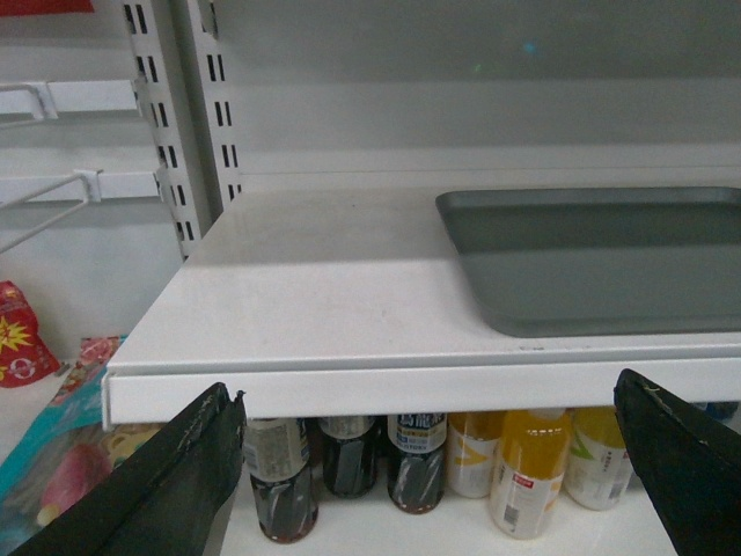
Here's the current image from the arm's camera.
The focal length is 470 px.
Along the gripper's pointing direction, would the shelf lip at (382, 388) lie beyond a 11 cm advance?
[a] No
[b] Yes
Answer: [b]
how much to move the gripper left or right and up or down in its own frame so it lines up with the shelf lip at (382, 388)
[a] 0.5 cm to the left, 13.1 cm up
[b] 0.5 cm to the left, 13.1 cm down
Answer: [b]
